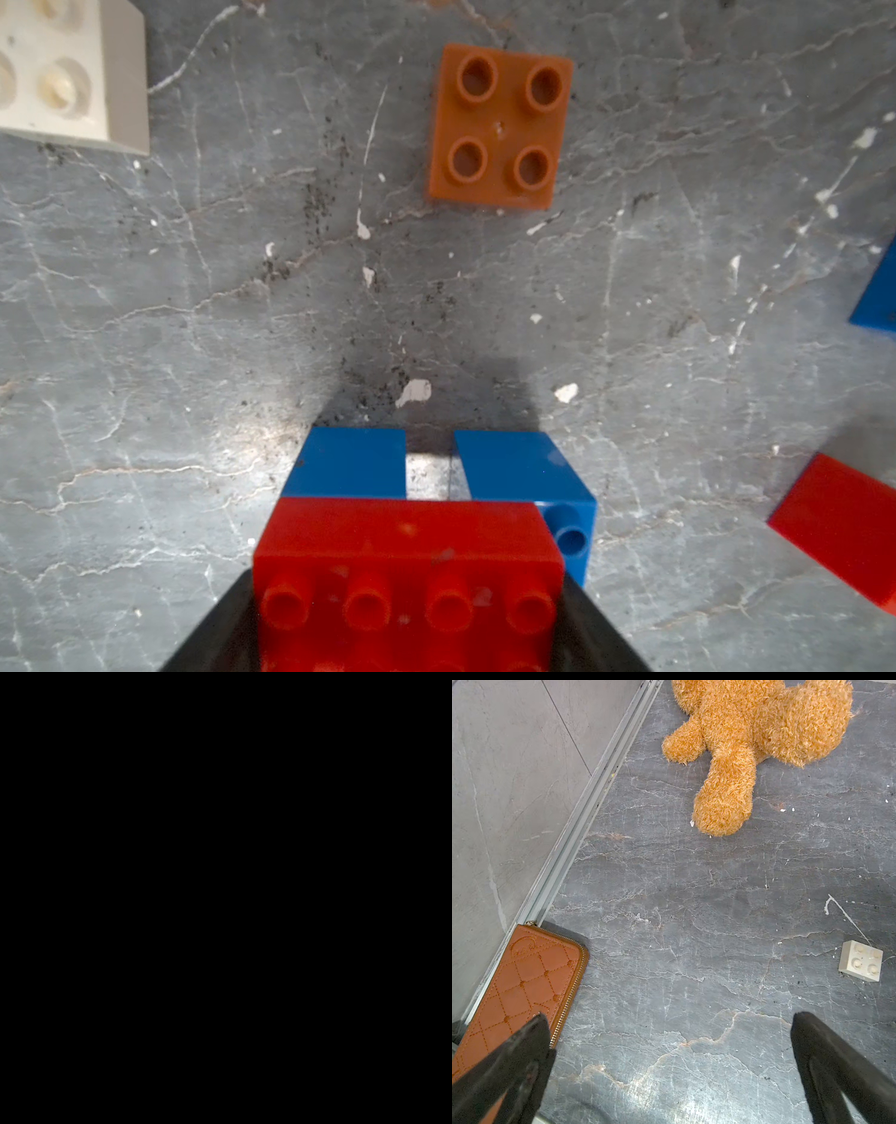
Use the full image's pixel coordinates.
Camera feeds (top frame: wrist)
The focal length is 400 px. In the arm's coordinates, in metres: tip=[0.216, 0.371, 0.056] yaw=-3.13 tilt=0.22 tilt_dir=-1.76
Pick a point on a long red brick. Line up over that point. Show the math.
Long red brick: at (406, 584)
Where the gripper would land: (411, 589)
Offset right in the picture ~ -0.002 m
Offset up in the picture ~ 0.011 m
Picture right, in the arm's axes = (cos(yaw), sin(yaw)) = (cos(-3.13), sin(-3.13)) = (-1.000, -0.012)
Picture up, in the arm's axes = (-sin(yaw), cos(yaw)) = (0.012, -1.000)
Move = offset right * picture right + offset up * picture up = -0.002 * (-1.000, -0.012) + 0.011 * (0.012, -1.000) = (0.002, -0.011) m
Target = tip + move = (0.216, 0.371) + (0.002, -0.011) = (0.218, 0.360) m
Distance to move = sqrt(0.002**2 + (-0.011)**2) = 0.011 m
Lined up to begin with (within 0.02 m)? 0.011 < 0.02, so yes
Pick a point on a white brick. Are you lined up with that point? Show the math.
White brick: at (41, 72)
Where the gripper would land: (411, 589)
Offset right in the picture ~ -0.083 m
Offset up in the picture ~ 0.107 m
Picture right, in the arm's axes = (cos(yaw), sin(yaw)) = (cos(-3.13), sin(-3.13)) = (-1.000, -0.012)
Picture up, in the arm's axes = (-sin(yaw), cos(yaw)) = (0.012, -1.000)
Move = offset right * picture right + offset up * picture up = -0.083 * (-1.000, -0.012) + 0.107 * (0.012, -1.000) = (0.084, -0.106) m
Target = tip + move = (0.216, 0.371) + (0.084, -0.106) = (0.300, 0.265) m
Distance to move = sqrt(0.084**2 + (-0.106)**2) = 0.135 m
Lined up (within 0.02 m)? 0.135 >= 0.02, so no
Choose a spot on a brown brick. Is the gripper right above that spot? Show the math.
Brown brick: at (499, 125)
Where the gripper would land: (411, 589)
Offset right in the picture ~ 0.021 m
Offset up in the picture ~ 0.100 m
Picture right, in the arm's axes = (cos(yaw), sin(yaw)) = (cos(-3.13), sin(-3.13)) = (-1.000, -0.012)
Picture up, in the arm's axes = (-sin(yaw), cos(yaw)) = (0.012, -1.000)
Move = offset right * picture right + offset up * picture up = 0.021 * (-1.000, -0.012) + 0.100 * (0.012, -1.000) = (-0.020, -0.100) m
Target = tip + move = (0.216, 0.371) + (-0.020, -0.100) = (0.196, 0.271) m
Distance to move = sqrt((-0.020)**2 + (-0.100)**2) = 0.102 m
Lined up (within 0.02 m)? 0.102 >= 0.02, so no
